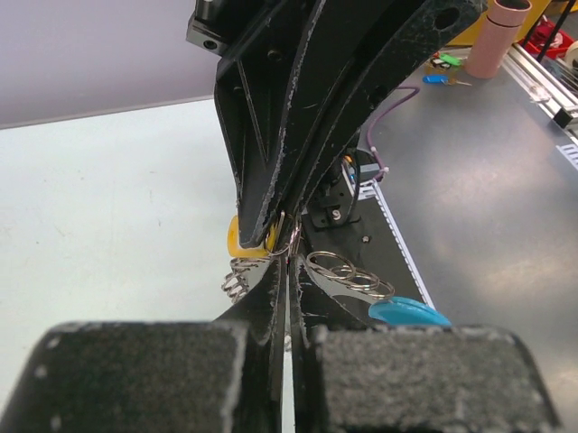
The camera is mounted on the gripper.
How far is the spot at (160, 145) away from the spot at (372, 133), in millimetres? Number only. 369
Can you tell how far the spot at (273, 87) is from the camera, in millimetres? Number only. 141
Determine whether the spot at (309, 129) or the spot at (372, 133) is closer to the camera. spot at (309, 129)
Give the depth of the spot at (109, 280) relative to the camera. In millimetres, please. Number only. 460
Camera-to-spot at (79, 304) range, in millimetres? Number only. 441
